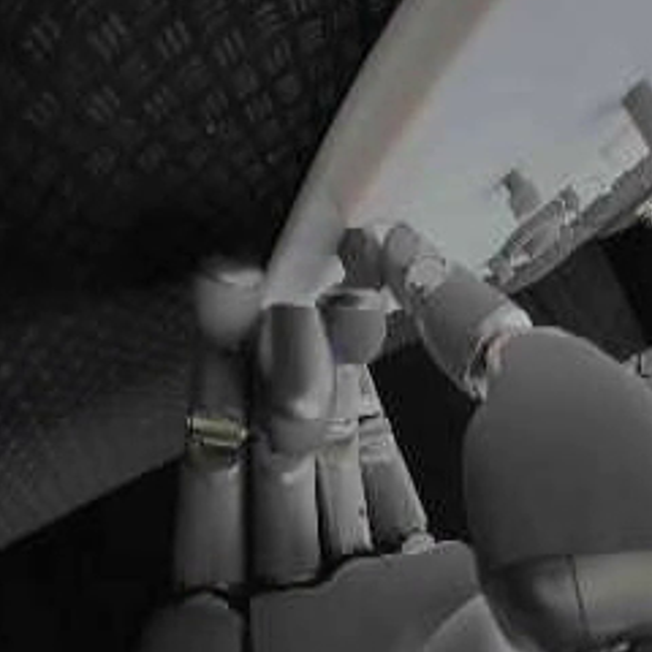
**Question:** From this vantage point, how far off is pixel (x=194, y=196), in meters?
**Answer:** 0.098 meters

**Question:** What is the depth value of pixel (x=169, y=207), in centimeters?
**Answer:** 9.6 centimeters

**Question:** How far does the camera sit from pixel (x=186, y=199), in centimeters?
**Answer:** 9.7 centimeters

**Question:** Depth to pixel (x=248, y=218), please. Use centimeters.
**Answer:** 11.7 centimeters

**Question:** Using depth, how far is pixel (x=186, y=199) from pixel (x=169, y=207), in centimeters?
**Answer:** 0.5 centimeters

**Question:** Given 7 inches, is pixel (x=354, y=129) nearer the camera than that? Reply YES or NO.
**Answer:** YES

